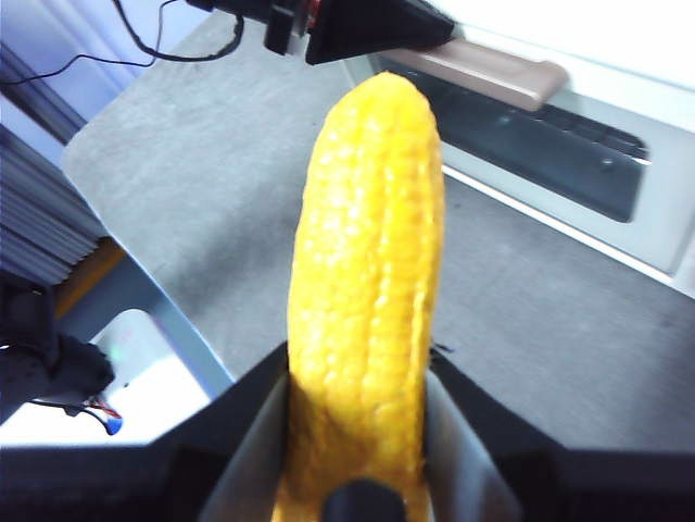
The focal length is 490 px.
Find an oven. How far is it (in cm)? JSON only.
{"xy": [608, 140], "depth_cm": 27.4}
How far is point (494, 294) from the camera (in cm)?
40.5
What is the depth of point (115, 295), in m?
1.597
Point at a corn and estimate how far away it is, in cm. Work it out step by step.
Pixel: (369, 295)
Edge pixels: (288, 295), (435, 302)
Size in the image = sqrt((435 - 288)**2 + (302 - 295)**2) = 147 px
True size ~ 3.2 cm
Distance = focal length * true size / size in the image = 490 * 3.2 / 147 = 10.7 cm
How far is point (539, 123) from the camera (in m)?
0.307
